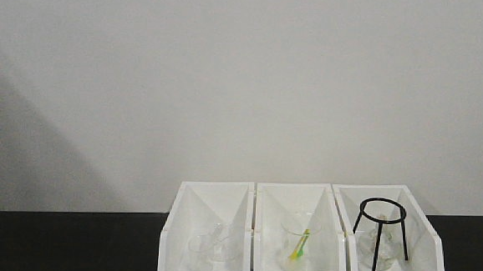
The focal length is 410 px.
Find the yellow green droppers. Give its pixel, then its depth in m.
(298, 250), 0.787 m
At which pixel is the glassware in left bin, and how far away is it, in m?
(205, 253), 0.804 m
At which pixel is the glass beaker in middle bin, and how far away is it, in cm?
(301, 231), 88.0 cm
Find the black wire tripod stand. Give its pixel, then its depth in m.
(369, 200), 0.852 m
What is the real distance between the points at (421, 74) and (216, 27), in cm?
42.1
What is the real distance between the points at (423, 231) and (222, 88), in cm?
47.5
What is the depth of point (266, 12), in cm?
78.1
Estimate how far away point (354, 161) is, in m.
0.899
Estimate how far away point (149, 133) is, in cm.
88.1
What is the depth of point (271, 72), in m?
0.829
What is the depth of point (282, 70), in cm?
82.9
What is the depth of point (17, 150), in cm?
90.1
